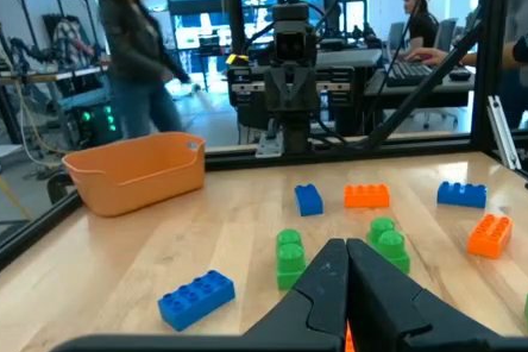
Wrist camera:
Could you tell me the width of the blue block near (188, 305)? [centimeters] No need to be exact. roughly 3 centimeters
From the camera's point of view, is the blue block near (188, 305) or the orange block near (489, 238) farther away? The orange block sits farther back.
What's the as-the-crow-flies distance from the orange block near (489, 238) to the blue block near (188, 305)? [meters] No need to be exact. It comes to 0.31 meters.
